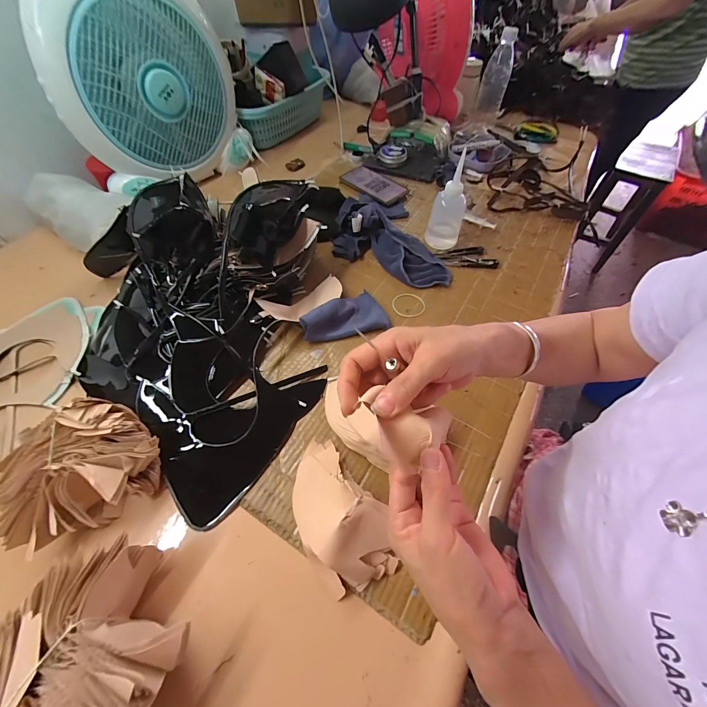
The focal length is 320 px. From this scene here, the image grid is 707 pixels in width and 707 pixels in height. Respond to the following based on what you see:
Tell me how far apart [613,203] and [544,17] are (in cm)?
133.7

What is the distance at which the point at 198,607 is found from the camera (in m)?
0.335

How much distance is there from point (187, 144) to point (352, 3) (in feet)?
1.371

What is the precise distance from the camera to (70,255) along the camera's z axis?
0.640 meters

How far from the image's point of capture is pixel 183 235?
1.633 ft

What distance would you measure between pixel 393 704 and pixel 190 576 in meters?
0.238

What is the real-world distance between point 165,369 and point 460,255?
0.553m

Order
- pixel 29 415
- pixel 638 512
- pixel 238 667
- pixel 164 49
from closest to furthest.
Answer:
pixel 638 512
pixel 238 667
pixel 29 415
pixel 164 49

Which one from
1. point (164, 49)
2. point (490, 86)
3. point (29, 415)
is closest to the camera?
point (29, 415)

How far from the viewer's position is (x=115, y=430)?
357mm

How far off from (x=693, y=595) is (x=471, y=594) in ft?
0.352

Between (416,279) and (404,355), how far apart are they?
37.3 centimetres

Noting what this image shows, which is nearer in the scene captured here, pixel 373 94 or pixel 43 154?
pixel 43 154

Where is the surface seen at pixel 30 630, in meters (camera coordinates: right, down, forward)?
(-0.271, 0.233, 0.266)

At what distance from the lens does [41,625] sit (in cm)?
26.9

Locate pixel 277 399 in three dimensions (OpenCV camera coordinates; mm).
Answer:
(-130, 79, 545)

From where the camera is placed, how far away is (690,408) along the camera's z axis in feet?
0.638

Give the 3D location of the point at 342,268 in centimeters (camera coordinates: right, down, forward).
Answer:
(-2.2, -16.3, 61.1)

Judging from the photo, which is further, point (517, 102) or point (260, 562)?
point (517, 102)

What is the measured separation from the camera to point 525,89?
0.977m

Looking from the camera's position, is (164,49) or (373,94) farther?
(373,94)

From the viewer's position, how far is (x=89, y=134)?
1.948 feet

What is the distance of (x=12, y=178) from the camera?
62.2 centimetres
